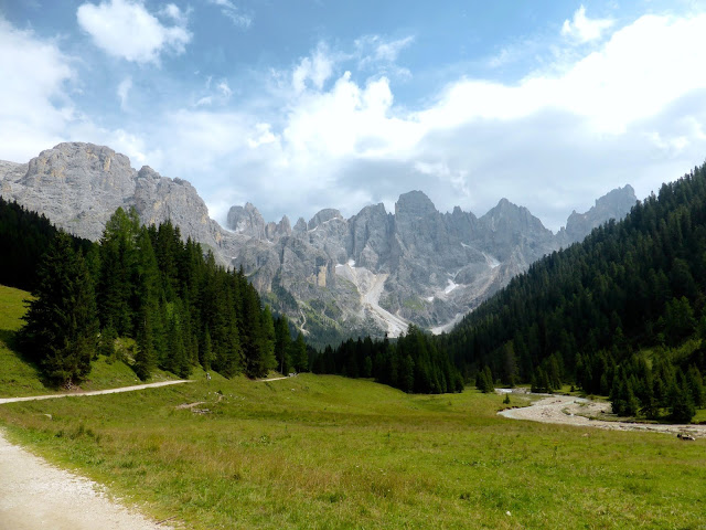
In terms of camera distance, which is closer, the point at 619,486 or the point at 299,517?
the point at 299,517

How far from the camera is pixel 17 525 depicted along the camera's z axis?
1014 centimetres

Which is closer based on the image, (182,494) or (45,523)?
(45,523)

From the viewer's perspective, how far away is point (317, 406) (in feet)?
221

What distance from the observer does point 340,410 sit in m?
66.4

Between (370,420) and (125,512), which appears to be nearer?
(125,512)

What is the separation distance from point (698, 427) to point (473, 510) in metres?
62.3

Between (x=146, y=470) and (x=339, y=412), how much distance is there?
4858cm

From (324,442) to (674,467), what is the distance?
22.9m

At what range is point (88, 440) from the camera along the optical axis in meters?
22.2

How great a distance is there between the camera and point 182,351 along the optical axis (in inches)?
2761

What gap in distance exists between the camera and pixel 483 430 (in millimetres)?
45438

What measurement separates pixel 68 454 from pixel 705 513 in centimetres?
2696

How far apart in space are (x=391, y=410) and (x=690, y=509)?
205 ft

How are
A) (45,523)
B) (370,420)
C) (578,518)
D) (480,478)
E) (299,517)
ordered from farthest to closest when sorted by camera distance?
1. (370,420)
2. (480,478)
3. (578,518)
4. (299,517)
5. (45,523)

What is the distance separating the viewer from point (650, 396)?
68.6 meters

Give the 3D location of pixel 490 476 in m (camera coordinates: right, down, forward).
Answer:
(7.48, 11.51, 21.34)

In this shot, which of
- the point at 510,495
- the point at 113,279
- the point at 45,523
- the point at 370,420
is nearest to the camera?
the point at 45,523

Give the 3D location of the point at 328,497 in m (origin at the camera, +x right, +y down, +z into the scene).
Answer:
(-0.94, 8.84, 14.91)

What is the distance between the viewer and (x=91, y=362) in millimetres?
51406

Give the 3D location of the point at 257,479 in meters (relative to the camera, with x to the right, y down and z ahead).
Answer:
(-3.97, 8.93, 16.30)

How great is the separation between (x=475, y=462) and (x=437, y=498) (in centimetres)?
1090

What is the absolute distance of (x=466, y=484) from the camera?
1934 cm
